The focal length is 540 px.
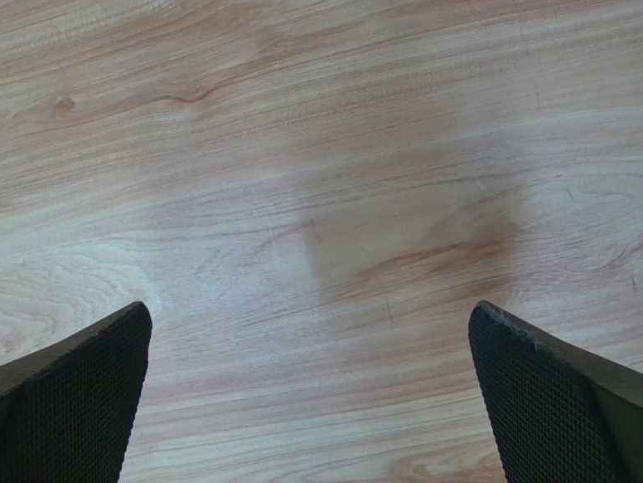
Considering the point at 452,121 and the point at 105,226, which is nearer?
the point at 452,121

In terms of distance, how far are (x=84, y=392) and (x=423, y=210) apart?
14.3cm

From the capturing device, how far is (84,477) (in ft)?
0.351

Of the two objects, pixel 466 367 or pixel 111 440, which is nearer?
pixel 111 440

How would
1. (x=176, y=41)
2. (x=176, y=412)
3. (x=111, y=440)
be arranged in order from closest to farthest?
1. (x=111, y=440)
2. (x=176, y=41)
3. (x=176, y=412)

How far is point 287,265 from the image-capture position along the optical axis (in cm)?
22.4

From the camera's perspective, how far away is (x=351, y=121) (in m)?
0.211

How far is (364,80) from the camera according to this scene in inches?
8.18

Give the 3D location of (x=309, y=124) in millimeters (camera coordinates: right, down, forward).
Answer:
(-5, -46, 214)

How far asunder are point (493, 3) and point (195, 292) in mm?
165

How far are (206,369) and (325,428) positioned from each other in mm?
59

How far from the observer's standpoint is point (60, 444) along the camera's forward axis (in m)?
0.098

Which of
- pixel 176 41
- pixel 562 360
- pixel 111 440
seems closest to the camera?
pixel 562 360

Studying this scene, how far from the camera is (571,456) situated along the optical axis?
0.093 m

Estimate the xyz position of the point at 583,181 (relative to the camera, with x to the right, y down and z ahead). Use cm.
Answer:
(9.7, -2.2, 19.8)

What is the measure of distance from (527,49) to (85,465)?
19.0cm

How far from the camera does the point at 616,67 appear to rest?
0.626 ft

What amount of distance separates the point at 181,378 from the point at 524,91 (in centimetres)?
18.7

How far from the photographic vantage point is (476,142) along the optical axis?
0.667 feet

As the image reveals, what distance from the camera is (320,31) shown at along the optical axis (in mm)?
208

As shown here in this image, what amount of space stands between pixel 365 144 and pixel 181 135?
3.07 inches

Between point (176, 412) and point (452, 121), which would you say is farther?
point (176, 412)

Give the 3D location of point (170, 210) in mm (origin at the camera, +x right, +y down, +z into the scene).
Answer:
(-65, -13, 231)
